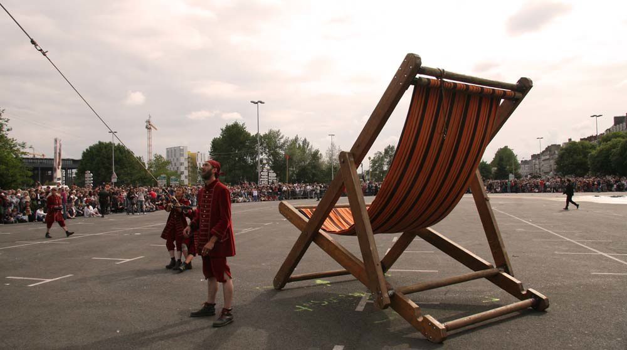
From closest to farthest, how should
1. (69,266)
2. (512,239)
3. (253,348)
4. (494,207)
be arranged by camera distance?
1. (253,348)
2. (69,266)
3. (512,239)
4. (494,207)

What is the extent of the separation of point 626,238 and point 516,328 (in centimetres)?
896

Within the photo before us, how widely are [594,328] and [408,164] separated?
244 cm

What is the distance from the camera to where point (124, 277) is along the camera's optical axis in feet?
23.6

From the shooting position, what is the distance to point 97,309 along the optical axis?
17.4 feet

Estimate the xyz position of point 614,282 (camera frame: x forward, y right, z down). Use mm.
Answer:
(6035, 4289, 1531)

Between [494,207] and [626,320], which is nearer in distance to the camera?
[626,320]

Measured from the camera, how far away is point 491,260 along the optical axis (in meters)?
8.32

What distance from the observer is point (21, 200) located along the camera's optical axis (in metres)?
23.1

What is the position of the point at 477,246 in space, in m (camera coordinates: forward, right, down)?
(9.92, 3.84, 1.68)

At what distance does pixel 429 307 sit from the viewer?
5.07 metres

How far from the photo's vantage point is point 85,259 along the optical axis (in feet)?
30.0

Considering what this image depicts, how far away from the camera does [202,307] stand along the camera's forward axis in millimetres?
5148

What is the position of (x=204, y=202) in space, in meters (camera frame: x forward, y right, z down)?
(5.26, -1.35, 0.34)

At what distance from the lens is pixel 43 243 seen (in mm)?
12227

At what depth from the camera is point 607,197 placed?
3544 centimetres

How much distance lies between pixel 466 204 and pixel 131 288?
2586 cm

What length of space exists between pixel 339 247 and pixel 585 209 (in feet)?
71.3

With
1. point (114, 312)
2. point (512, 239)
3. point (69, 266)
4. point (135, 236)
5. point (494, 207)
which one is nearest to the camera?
point (114, 312)

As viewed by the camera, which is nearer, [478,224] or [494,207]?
[478,224]

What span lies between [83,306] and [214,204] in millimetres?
2239

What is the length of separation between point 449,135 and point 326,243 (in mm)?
1926

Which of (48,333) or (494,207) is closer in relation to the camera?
(48,333)
